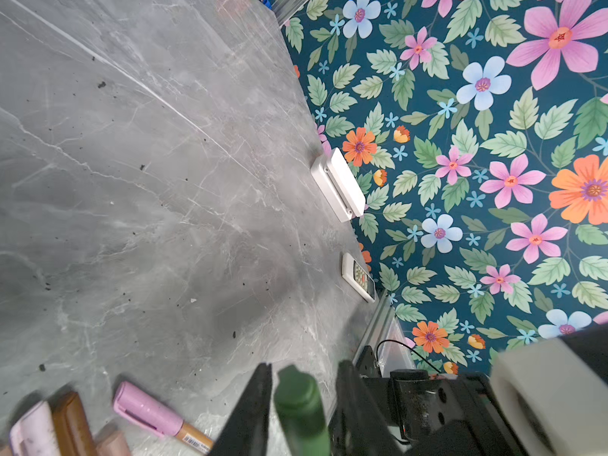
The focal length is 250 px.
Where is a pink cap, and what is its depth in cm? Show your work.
Location: (135, 406)
Edges: (116, 393), (177, 433)
Span in the image = √((177 − 116)² + (433 − 393)²) = 73 px
Real span ≈ 5.8 cm
Distance from the camera = focal length × real span / span in the image = 250 × 5.8 / 73 = 19.9 cm
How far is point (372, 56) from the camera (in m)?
0.586
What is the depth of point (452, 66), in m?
0.521
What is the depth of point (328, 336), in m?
0.424
